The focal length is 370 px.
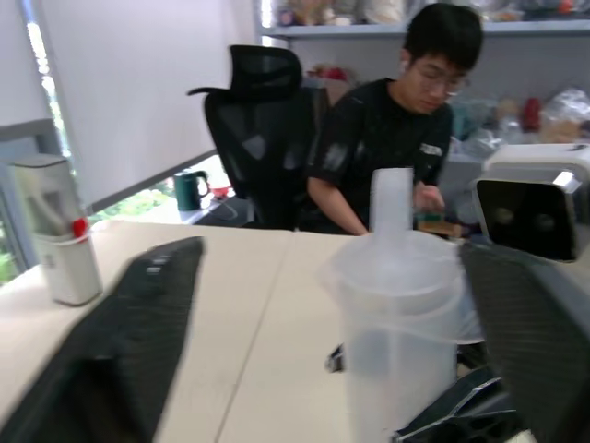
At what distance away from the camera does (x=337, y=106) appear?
0.96m

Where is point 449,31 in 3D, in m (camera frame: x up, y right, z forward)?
(0.431, 0.347, 0.806)

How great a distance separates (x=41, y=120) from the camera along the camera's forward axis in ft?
2.62

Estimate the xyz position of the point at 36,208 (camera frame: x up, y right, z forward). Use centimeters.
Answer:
(1.8, -30.1, 41.9)

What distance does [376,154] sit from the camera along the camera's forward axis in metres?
0.97

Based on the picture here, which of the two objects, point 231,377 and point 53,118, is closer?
point 231,377

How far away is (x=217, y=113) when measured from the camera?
40.94 inches

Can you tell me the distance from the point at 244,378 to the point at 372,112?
776 millimetres

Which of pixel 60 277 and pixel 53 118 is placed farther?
pixel 53 118

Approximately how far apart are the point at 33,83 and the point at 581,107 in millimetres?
1676

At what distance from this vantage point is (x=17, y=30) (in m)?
0.74

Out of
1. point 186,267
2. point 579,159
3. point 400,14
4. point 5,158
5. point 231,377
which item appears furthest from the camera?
point 400,14

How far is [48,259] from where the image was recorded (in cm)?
43.5

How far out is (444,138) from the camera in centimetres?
100.6

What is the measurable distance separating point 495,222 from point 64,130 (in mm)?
954

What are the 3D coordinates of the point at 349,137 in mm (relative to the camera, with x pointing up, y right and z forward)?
(224, 144, 949)

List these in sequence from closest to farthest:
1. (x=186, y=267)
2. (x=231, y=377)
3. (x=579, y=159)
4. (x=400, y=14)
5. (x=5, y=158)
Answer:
(x=186, y=267) → (x=579, y=159) → (x=231, y=377) → (x=5, y=158) → (x=400, y=14)

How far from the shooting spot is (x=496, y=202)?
163 millimetres

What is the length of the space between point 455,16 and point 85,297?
0.91 meters

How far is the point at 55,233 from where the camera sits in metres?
0.42

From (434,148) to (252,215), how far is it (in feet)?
1.89

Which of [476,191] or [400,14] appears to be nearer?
[476,191]

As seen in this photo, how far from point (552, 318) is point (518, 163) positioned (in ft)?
0.36
